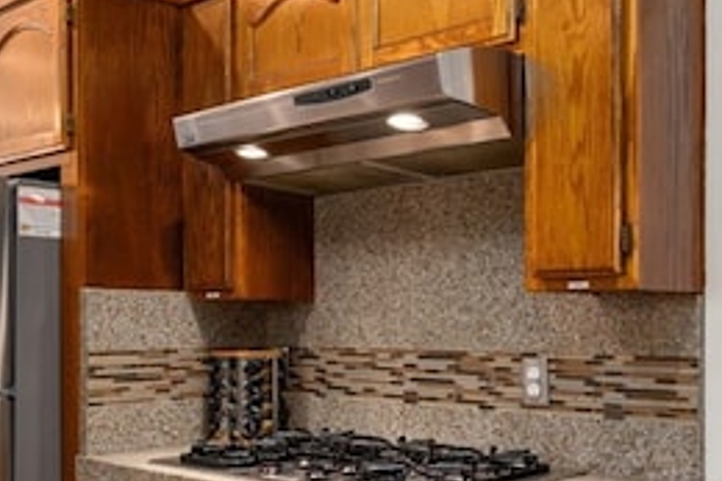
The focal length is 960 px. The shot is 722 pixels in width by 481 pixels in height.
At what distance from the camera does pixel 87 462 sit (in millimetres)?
2637

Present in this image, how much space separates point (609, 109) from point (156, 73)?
1472mm

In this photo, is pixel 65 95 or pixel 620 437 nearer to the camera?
pixel 620 437

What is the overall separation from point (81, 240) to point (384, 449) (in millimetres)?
1003

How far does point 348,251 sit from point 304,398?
1.67 feet

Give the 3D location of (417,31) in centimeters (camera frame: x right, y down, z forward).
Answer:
(14, -48, 228)

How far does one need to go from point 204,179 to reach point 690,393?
4.92 ft

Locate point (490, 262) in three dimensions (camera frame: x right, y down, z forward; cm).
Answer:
(35, 6, 258)

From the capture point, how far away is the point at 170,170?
9.52 ft

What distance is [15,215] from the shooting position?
266 centimetres

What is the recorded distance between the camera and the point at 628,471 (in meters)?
2.19

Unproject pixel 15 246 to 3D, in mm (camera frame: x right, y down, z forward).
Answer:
(-919, 22, 2651)

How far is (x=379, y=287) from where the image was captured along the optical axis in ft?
9.41

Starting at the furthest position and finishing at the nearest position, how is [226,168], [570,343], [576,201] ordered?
1. [226,168]
2. [570,343]
3. [576,201]

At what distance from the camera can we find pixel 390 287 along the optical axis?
9.29 ft

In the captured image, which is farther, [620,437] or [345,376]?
[345,376]

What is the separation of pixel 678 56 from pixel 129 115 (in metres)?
1.54

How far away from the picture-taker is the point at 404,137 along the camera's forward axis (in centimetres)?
231

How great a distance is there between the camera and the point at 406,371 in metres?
2.77

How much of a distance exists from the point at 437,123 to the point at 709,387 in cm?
85

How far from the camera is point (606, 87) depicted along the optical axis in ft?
6.33

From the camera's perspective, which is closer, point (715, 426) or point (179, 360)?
point (715, 426)

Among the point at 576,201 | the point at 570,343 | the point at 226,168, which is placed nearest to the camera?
the point at 576,201
